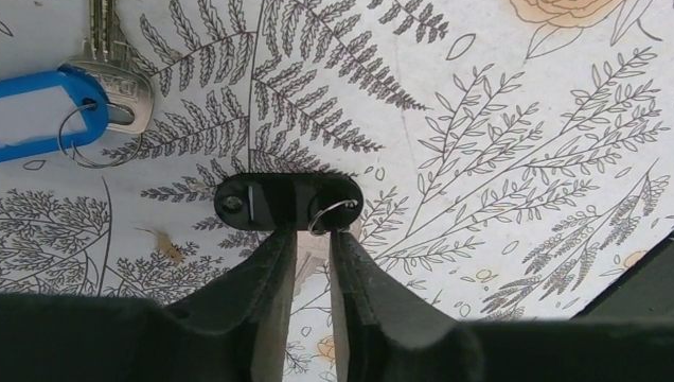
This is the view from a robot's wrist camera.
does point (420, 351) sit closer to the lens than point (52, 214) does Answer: yes
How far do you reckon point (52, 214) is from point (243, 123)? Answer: 71 millimeters
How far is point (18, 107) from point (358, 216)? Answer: 107 millimeters
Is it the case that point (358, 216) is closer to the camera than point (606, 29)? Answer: no
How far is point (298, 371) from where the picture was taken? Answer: 219 millimeters
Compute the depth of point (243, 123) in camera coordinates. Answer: 132 millimeters
